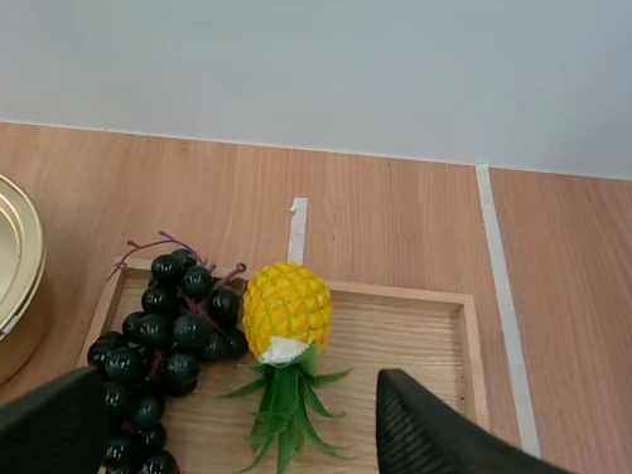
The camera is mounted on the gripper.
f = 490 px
Operator: Estimate depth: point (627,23). Answer in a sentence.
Robot: I'd say 34.6 cm.
Operator: Of point (556,202) and the wooden tray at (418,341), which sits deeper in the scene? Tell me briefly.
Robot: Probably point (556,202).
Operator: Where along the depth axis is the pineapple at (285,310), counting from the camera? Tell me briefly.
Robot: Maybe 28.8 cm.
Operator: Range to point (133,155)? Tell me briefly.
Robot: 43.9 cm, roughly.
Operator: Please tell me the depth of point (316,427) as seen from the camera. Tell me briefly.
Robot: Estimated at 30.6 cm.
Operator: Find the depth of point (40,140). Answer in a sentence.
Robot: The camera is 44.1 cm from point (40,140).
Operator: Depth to point (289,275), please. Tell me briefly.
Robot: 30.5 cm or so.
